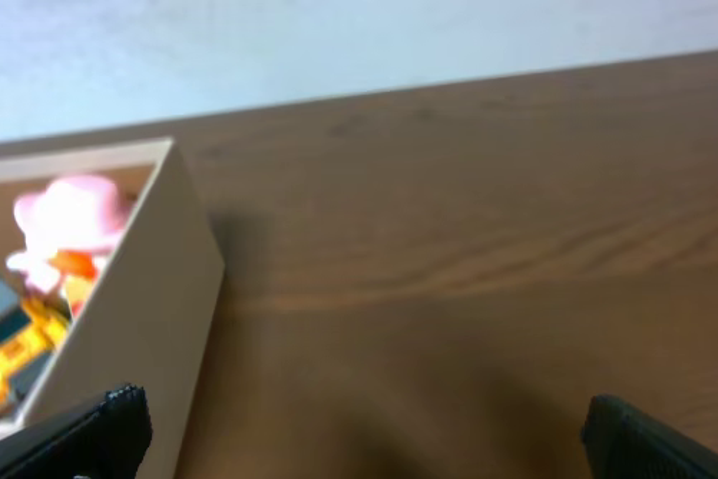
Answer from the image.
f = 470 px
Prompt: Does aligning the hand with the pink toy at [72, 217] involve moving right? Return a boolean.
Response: false

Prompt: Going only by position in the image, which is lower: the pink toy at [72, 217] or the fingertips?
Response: the fingertips

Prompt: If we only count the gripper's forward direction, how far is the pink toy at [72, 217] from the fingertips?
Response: about 15.0 centimetres

